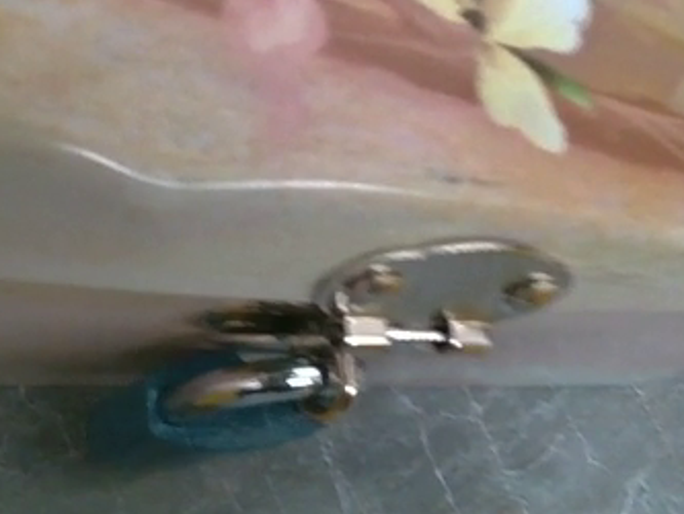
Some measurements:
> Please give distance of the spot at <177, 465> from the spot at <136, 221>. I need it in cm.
8.1 centimetres
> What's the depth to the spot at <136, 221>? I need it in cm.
5.4 centimetres
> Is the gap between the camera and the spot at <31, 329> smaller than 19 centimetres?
yes
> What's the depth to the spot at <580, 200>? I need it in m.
0.064 metres
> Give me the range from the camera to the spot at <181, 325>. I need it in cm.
8.3 centimetres
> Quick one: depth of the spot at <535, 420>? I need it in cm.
16.8 centimetres
